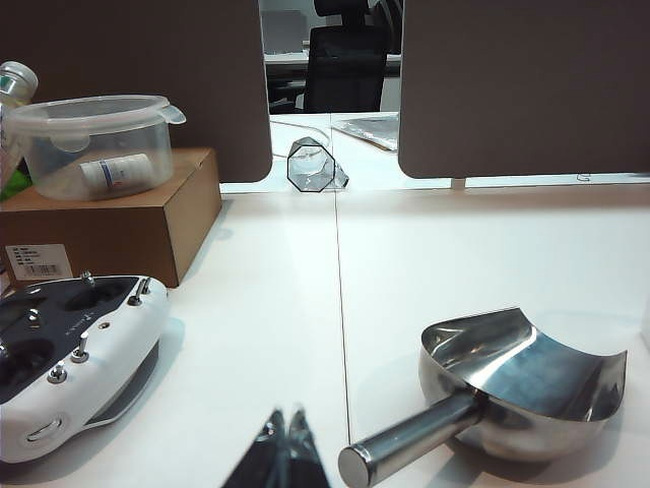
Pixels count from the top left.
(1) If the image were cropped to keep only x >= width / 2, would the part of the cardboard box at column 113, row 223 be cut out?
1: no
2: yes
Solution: 2
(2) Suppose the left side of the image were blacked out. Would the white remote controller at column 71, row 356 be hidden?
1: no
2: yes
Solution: 2
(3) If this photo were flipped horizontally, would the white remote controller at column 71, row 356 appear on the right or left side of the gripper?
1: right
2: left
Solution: 1
